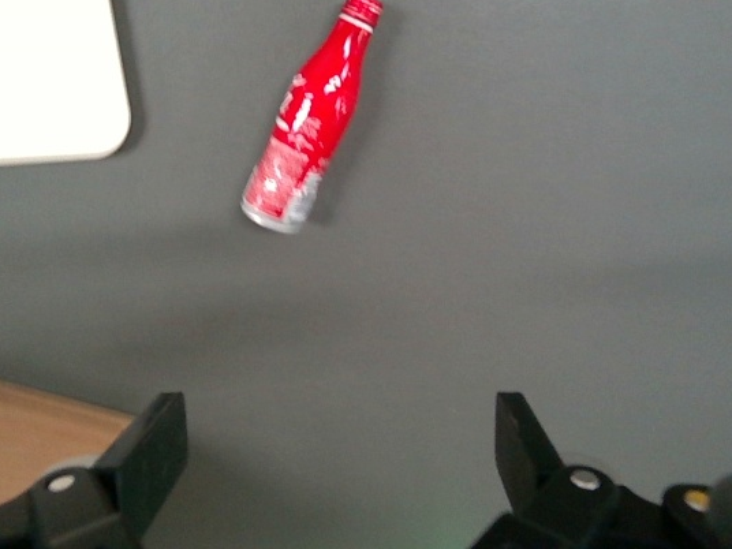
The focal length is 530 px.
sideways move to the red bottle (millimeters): left by 28
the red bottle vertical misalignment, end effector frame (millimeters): up by 107
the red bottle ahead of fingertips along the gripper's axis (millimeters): 236
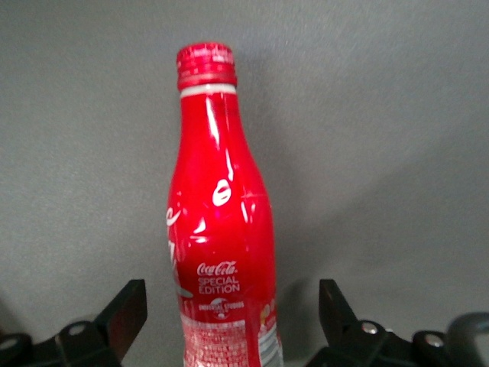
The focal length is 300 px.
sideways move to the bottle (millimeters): left by 1
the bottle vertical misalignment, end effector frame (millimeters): up by 42
